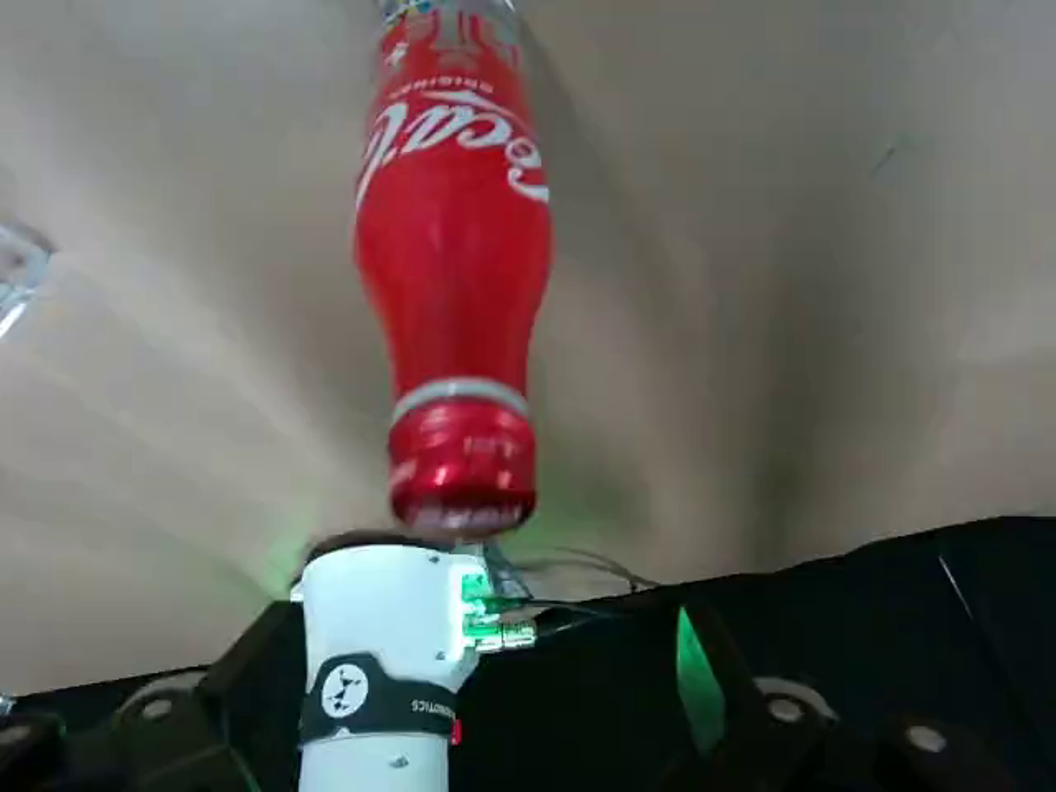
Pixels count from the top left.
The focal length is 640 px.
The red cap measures 2.6 cm across.
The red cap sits 11.3 cm from the camera.
